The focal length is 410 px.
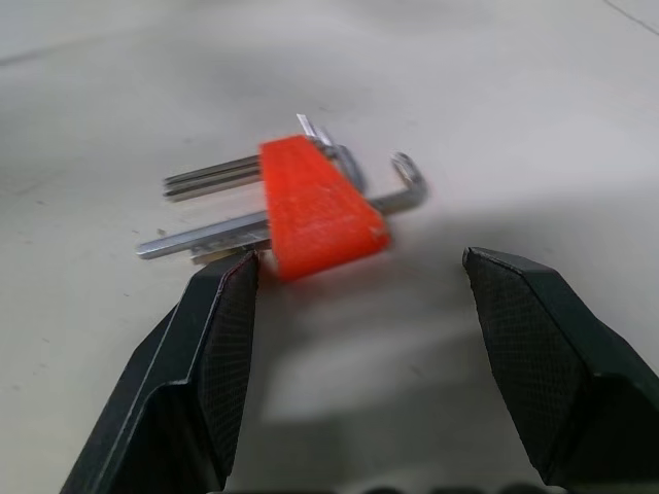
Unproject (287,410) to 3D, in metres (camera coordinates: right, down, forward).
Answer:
(-0.008, 0.035, 0.085)

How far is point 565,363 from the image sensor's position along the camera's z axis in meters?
0.063

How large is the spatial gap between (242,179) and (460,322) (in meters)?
0.070

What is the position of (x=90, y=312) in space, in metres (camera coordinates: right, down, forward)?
(-0.056, 0.016, 0.095)

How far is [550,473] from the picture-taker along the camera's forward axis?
0.066 metres

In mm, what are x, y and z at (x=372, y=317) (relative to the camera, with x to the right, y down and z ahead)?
(11, 17, 97)

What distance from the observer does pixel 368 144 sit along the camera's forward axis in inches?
4.95

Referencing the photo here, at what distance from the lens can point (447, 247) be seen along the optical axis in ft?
0.347

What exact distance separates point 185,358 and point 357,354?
4.3cm

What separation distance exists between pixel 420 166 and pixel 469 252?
0.034m

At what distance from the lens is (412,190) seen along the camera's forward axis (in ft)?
0.371

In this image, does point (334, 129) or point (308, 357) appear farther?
point (334, 129)

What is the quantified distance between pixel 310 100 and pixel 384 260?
65 millimetres

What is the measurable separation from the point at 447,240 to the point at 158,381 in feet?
0.254

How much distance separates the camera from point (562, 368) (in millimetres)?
64

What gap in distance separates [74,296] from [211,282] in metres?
0.046

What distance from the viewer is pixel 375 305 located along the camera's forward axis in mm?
99

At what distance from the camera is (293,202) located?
98mm

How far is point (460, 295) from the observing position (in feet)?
0.328

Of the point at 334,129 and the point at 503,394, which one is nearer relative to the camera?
the point at 503,394
